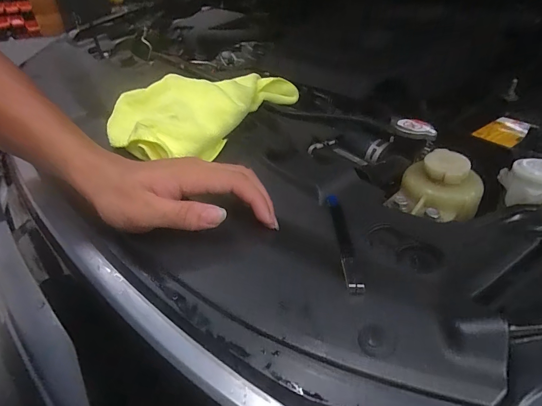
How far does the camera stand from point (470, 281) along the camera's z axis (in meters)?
0.231

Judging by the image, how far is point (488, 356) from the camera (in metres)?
0.177

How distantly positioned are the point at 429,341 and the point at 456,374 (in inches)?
0.74

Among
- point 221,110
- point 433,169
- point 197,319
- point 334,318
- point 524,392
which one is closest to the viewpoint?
point 524,392

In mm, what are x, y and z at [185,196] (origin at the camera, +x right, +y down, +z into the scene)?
(-68, -5, 277)

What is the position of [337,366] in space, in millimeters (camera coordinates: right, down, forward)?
(37, 91, 193)

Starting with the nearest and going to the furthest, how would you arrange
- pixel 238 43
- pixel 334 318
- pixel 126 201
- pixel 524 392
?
pixel 524 392 < pixel 334 318 < pixel 126 201 < pixel 238 43

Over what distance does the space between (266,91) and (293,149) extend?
0.164 m

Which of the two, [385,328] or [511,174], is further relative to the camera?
[511,174]

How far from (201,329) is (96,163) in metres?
0.176

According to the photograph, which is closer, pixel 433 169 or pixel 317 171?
pixel 433 169

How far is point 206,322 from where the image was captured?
0.230 meters

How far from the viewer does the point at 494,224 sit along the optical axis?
0.285m

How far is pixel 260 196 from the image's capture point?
11.40 inches

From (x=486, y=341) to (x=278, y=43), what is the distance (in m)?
0.717

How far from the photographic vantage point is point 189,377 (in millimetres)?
209

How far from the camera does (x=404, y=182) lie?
35.5cm

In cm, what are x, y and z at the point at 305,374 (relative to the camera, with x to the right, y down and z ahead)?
(1.9, 9.6, 19.5)

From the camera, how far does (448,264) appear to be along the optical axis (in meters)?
0.255

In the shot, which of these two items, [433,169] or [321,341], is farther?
[433,169]

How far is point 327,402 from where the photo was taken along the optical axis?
0.184 m

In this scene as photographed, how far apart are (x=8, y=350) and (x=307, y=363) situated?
30.7 centimetres

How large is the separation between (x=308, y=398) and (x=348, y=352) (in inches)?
1.28
